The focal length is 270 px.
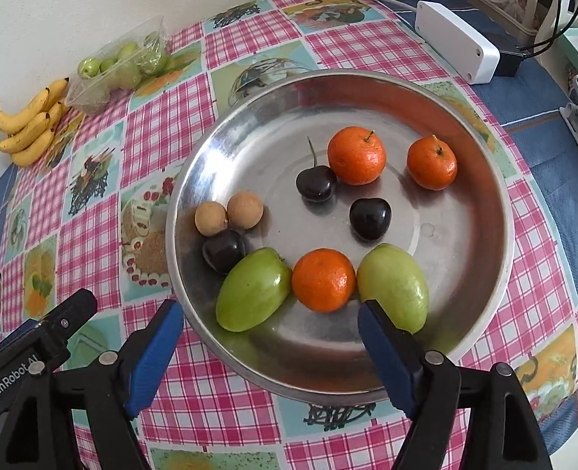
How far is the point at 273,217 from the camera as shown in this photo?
20.0 cm

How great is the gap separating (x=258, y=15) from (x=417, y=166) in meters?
0.355

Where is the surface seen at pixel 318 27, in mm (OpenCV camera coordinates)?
(43, -258, 262)

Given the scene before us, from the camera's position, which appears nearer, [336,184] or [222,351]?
[222,351]

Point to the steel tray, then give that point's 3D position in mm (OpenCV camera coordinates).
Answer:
(485,299), at (115, 37, 122)

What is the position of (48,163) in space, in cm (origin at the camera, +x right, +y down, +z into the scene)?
(-42.5, -12.8, 32.3)

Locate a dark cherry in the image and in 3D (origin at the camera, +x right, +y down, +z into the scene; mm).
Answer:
[224,251], at (-42, 11, 174)

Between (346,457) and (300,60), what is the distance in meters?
0.357

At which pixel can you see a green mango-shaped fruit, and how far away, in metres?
[253,288], 0.151 metres

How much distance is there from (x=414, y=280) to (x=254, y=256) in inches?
3.67

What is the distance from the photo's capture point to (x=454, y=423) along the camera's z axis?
0.399ft

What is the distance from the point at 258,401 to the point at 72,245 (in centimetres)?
27.2

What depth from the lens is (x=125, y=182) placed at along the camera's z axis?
24.9 cm

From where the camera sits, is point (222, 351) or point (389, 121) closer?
point (222, 351)

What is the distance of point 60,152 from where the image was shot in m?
0.318

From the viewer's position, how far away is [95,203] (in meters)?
0.253

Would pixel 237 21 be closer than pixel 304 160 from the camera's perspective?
No

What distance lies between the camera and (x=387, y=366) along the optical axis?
0.079 metres

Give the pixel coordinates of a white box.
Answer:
(457,42)

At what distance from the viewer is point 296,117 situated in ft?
0.705

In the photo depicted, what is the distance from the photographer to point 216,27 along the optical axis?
32.5cm

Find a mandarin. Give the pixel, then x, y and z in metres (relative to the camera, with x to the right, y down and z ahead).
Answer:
[323,280], at (0.019, 0.025, 0.145)
